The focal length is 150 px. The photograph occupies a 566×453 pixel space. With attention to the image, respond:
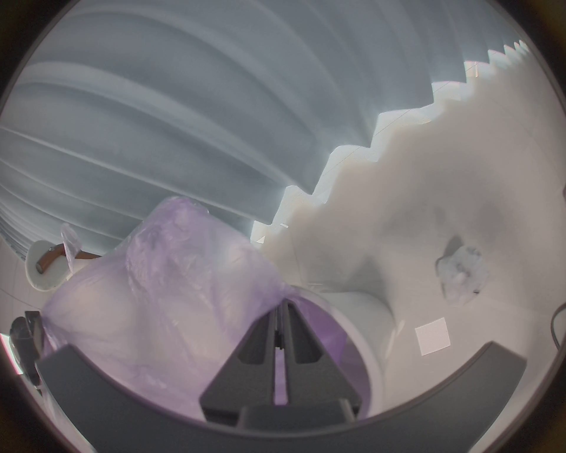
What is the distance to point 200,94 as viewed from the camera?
0.205 meters

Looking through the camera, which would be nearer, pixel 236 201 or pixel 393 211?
pixel 393 211

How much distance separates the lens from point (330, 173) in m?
0.473

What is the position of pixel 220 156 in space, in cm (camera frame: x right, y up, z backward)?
(-17.4, 19.7, -38.6)

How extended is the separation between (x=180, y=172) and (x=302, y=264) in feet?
1.422

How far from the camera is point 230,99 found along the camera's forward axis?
0.789 ft

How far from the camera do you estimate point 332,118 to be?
0.337 m

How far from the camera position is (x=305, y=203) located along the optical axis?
0.523 m

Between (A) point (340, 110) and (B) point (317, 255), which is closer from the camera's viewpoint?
(A) point (340, 110)

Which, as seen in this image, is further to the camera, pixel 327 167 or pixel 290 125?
pixel 327 167

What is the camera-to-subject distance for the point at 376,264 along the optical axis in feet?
1.014

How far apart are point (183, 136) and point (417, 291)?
2.110ft

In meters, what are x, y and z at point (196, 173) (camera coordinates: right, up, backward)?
(-0.231, 0.144, -0.363)

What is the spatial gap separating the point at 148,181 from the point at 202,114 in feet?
0.733

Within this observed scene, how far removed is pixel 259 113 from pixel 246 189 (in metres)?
0.229

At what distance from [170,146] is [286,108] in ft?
0.994

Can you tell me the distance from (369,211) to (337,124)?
0.247 metres

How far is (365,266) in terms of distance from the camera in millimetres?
328

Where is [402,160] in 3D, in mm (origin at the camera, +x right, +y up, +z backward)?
(311, 171, -312)

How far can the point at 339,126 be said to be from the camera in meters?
0.351

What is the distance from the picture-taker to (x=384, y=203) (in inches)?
12.98
